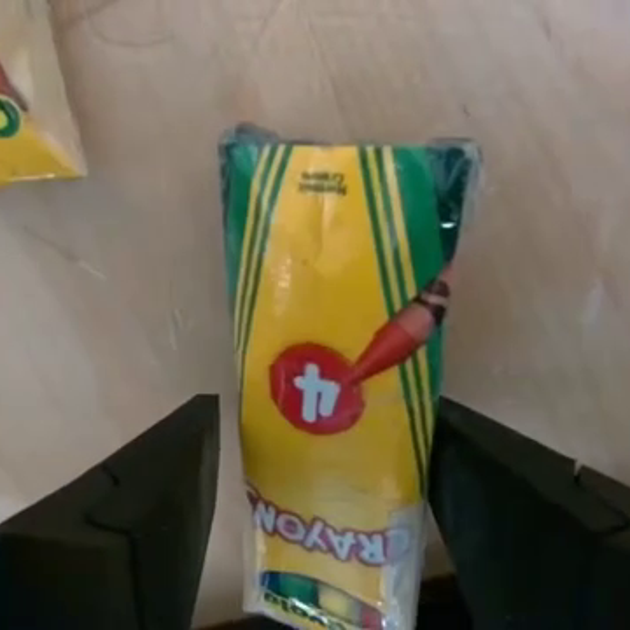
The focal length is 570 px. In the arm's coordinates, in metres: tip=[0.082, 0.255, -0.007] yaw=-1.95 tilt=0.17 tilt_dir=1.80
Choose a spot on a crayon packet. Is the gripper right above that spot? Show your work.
Crayon packet: pixel (338, 371)
Going straight down, the gripper lands at: (312, 417)
Gap right in the picture ≈ 0.004 m
Gap up in the picture ≈ 0.023 m
Picture right, in the arm's axes = (cos(yaw), sin(yaw)) = (cos(-1.95), sin(-1.95)) = (-0.370, -0.929)
Picture up, in the arm's axes = (-sin(yaw), cos(yaw)) = (0.929, -0.370)
Move = gap right × picture right + gap up × picture up = 0.004 × (-0.370, -0.929) + 0.023 × (0.929, -0.370) = (0.020, -0.012) m
Goal = tip + move = (0.082, 0.255) + (0.020, -0.012) = (0.102, 0.243) m
Distance to move = √(0.020² + (-0.012)²) = 0.023 m
Lined up (within 0.02 m)? 0.023 ≥ 0.02, so no
